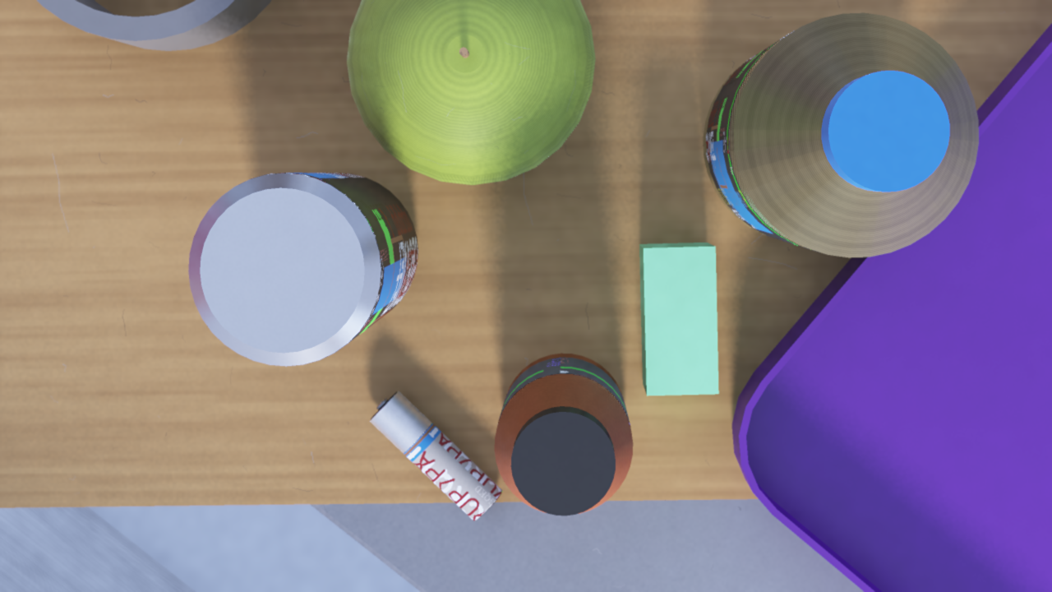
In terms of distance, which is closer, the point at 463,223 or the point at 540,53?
the point at 540,53

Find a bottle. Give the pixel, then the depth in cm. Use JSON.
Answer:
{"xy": [564, 435], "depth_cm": 53.0}

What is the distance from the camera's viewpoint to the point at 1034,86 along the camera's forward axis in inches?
24.67

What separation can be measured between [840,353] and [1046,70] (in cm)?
11.8

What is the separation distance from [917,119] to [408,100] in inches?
6.76

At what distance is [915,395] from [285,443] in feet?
0.714

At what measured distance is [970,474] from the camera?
2.086 ft

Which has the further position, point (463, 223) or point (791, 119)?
point (463, 223)

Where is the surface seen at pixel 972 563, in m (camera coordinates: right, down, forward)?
(0.153, 0.092, 0.638)

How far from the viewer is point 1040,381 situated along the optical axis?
0.633 metres

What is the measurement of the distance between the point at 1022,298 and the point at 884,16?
0.161 metres

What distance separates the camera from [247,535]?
1.448 metres

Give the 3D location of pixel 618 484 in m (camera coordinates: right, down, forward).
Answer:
(0.028, 0.057, 0.562)

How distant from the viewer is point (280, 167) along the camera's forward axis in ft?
2.092

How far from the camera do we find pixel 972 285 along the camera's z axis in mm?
632

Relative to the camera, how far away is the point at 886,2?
0.629 meters

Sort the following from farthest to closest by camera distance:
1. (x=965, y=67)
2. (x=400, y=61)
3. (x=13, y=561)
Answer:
(x=13, y=561) → (x=965, y=67) → (x=400, y=61)

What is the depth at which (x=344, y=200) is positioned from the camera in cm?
50.7
